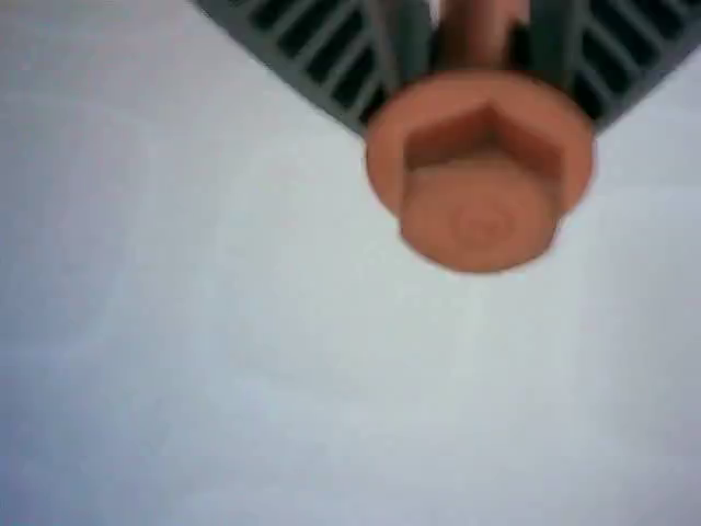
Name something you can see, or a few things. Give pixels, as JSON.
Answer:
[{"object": "bolt", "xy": [478, 176]}]

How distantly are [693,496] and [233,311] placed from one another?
26.2 centimetres

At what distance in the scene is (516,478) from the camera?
257mm

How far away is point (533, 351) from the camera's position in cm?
22.9

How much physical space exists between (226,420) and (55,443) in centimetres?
8.7

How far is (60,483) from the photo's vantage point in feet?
0.845

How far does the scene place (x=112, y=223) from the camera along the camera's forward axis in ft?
0.680

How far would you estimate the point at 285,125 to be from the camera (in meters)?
0.193

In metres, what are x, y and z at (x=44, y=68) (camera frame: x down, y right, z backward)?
(-0.069, -0.108, -0.184)

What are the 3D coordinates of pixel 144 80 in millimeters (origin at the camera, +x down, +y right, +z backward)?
(-66, -72, -186)

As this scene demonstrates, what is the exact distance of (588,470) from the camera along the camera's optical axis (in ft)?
0.839

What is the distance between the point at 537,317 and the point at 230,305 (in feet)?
0.449

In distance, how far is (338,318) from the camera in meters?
0.224

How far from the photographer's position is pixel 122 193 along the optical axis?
20.2 cm
